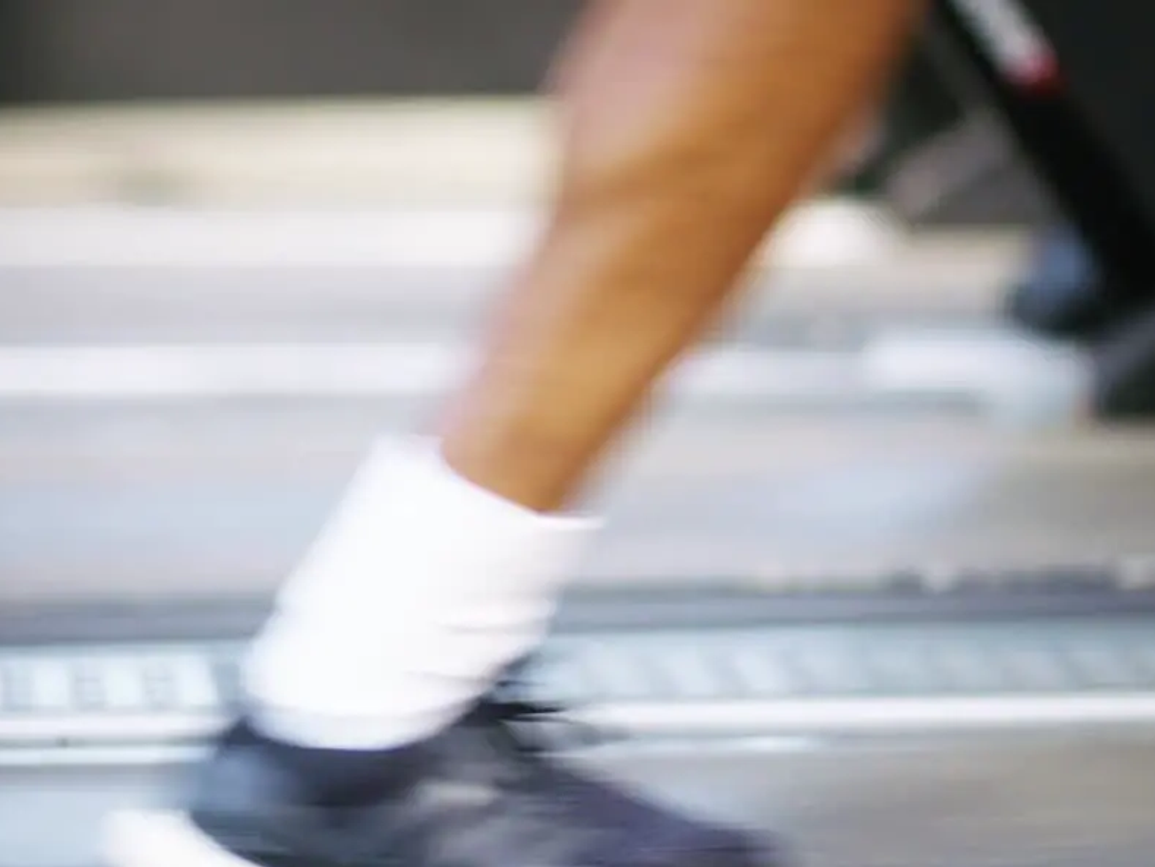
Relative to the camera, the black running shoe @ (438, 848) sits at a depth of 5.4 ft.
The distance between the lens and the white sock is 5.2 ft.
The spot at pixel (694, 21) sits 5.1 ft from the camera.
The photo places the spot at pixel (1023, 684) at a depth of 7.1 ft.
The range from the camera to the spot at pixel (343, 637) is 5.2 ft.
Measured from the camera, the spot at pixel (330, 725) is 5.3 ft away.
